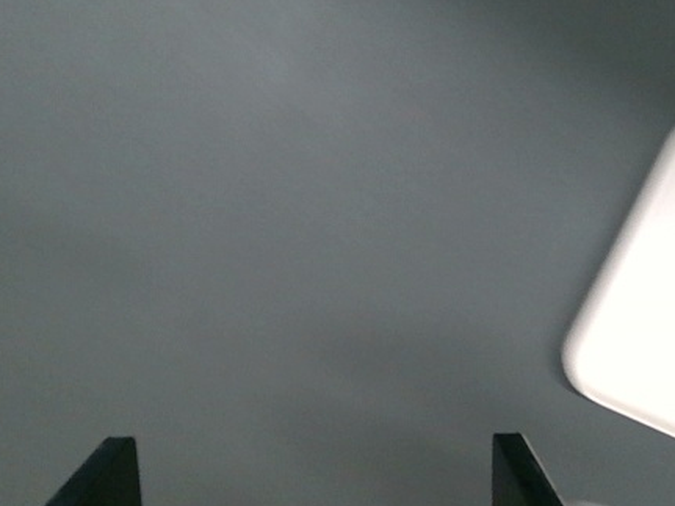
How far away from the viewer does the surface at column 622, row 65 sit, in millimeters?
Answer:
Estimated at 409 millimeters.
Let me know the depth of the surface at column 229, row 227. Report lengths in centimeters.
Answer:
Around 44.1 centimeters.
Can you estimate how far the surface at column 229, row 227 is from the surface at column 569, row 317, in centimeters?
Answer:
I'd say 25.4 centimeters.
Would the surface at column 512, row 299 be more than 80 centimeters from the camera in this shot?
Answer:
no
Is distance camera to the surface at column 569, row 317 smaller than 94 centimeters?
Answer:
yes
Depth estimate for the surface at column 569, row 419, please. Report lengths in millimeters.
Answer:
I'd say 445 millimeters.
